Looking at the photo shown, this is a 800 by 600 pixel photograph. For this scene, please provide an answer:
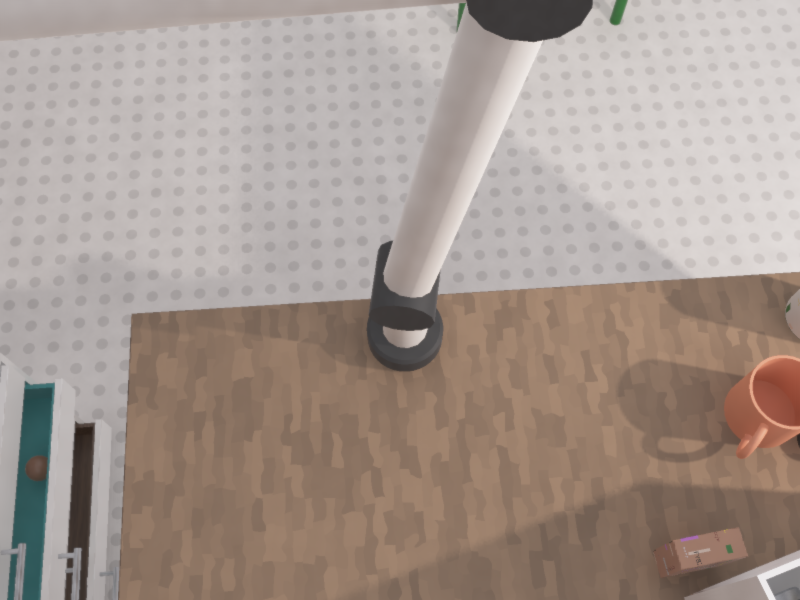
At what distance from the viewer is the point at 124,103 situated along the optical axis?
217.1 centimetres

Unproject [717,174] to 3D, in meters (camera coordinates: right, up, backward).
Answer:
(0.726, 0.287, -2.099)

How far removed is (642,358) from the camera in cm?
109.9

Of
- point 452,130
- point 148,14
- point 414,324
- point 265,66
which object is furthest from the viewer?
point 265,66

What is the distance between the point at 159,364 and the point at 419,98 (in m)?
1.261

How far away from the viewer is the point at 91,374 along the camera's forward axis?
191.4 centimetres

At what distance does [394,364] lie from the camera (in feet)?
3.507

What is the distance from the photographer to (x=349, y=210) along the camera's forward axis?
2062 millimetres

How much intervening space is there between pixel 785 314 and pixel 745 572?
31.6cm

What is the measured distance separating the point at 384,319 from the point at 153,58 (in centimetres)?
151.4

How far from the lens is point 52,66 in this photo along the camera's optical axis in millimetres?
2212

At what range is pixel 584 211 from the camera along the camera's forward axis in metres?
2.062

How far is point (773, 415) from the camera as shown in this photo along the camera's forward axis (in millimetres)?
1068

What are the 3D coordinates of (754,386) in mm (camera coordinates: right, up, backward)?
(418, -102, -1082)

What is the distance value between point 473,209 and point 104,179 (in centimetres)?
84.2

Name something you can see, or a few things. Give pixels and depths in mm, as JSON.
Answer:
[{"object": "mug", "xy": [772, 400], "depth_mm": 1075}]

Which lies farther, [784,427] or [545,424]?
[545,424]

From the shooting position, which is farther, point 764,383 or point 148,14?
point 764,383
